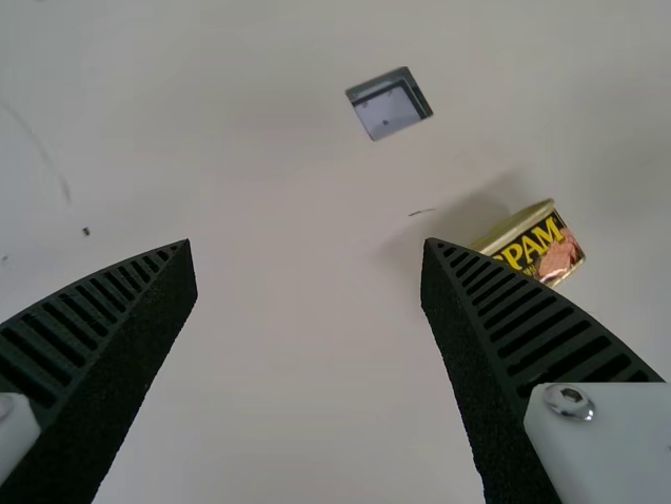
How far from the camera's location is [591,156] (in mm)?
356

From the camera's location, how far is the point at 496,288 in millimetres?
102

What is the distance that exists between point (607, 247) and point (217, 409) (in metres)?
0.338

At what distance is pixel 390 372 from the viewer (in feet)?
1.015

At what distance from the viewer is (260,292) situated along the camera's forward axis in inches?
12.17

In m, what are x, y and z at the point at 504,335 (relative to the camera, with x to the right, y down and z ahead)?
(0.037, 0.018, 0.089)

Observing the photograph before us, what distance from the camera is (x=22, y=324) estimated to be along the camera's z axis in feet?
0.284

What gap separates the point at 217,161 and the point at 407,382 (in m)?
0.224

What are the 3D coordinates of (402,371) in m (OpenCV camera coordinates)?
(0.051, 0.090, 0.310)

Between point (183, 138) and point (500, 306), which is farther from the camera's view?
point (183, 138)

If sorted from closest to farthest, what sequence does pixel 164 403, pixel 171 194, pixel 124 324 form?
1. pixel 124 324
2. pixel 164 403
3. pixel 171 194

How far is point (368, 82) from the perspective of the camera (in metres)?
0.347

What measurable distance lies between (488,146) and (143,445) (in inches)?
13.82

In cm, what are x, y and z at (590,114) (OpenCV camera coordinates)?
(22.8, -12.3, 36.3)

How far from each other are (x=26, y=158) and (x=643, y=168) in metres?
0.509

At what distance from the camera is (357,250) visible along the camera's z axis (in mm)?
322

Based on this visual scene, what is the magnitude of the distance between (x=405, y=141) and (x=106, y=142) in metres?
0.237

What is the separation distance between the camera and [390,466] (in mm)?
299

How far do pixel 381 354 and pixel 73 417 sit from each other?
25.5 centimetres

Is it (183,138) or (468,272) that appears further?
(183,138)

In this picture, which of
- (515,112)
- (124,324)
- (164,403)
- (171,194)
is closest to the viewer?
(124,324)

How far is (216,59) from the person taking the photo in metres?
0.336
